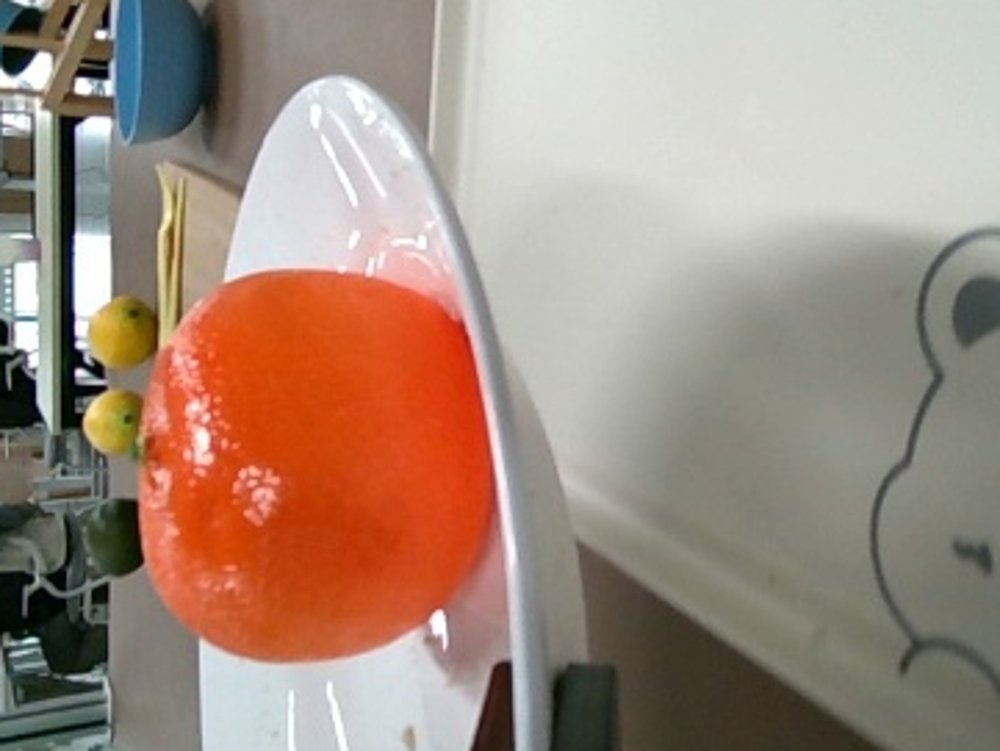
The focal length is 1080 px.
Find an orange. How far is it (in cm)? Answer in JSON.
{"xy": [319, 475], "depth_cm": 17.7}
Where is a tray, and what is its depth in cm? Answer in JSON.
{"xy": [970, 84], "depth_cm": 21.0}
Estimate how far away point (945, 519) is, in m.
0.215
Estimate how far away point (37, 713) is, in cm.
146.3
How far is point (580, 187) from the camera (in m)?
0.341
